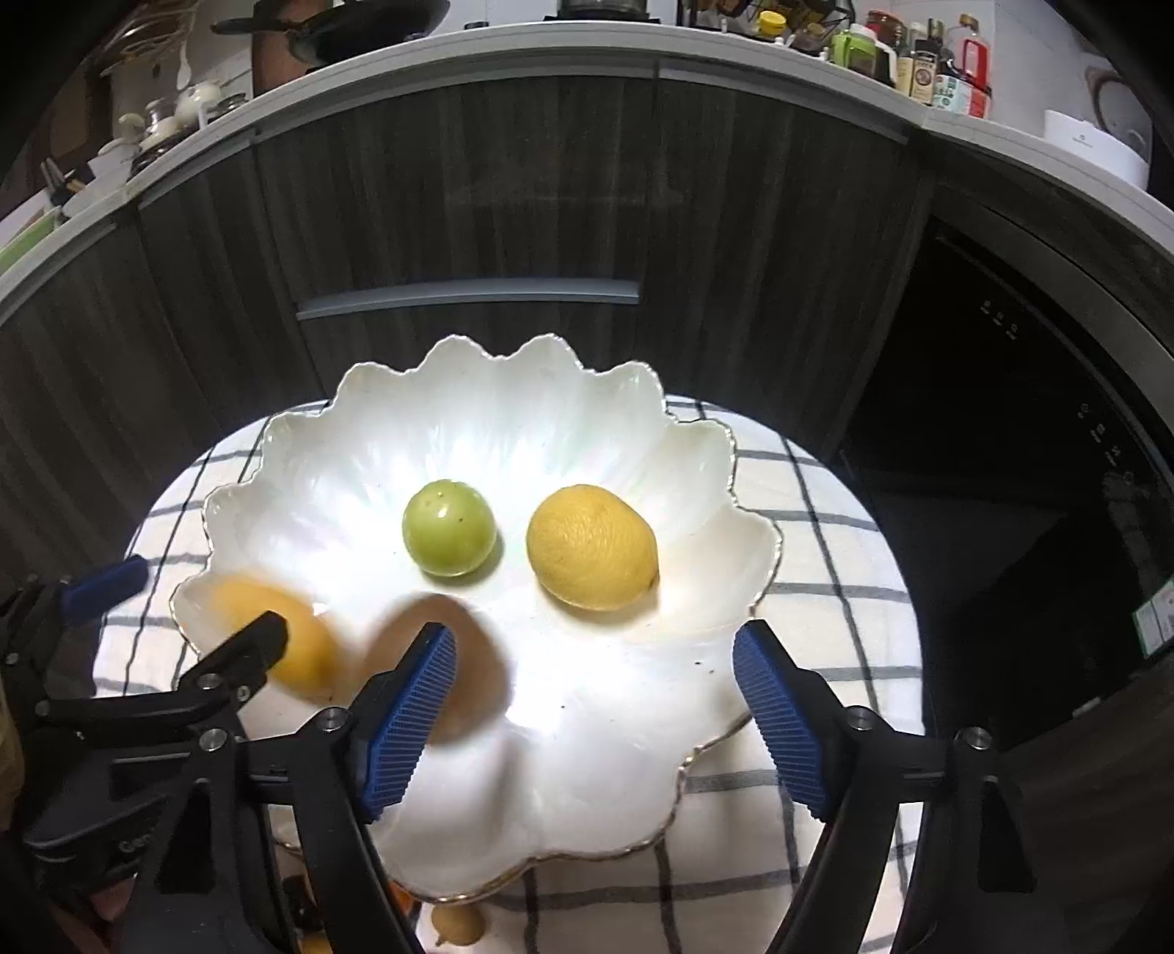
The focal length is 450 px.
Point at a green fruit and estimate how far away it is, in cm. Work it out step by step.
Location: (450, 531)
Opposite edges: (417, 492), (479, 565)
Span in pixels = sqrt((479 - 417)^2 + (565 - 492)^2) = 96 px
Actual span ≈ 4.8 cm
Distance from the camera = focal length * actual span / span in pixels = 450 * 4.8 / 96 = 22.5 cm
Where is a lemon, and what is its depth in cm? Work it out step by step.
Location: (588, 548)
Opposite edges: (542, 501), (638, 597)
Span in pixels = sqrt((638 - 542)^2 + (597 - 501)^2) = 136 px
Actual span ≈ 6.1 cm
Distance from the camera = focal length * actual span / span in pixels = 450 * 6.1 / 136 = 20.2 cm
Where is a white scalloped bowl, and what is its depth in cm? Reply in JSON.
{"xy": [593, 737], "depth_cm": 17.8}
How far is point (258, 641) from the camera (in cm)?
11.0
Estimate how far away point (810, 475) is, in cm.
29.6
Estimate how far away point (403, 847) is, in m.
0.12
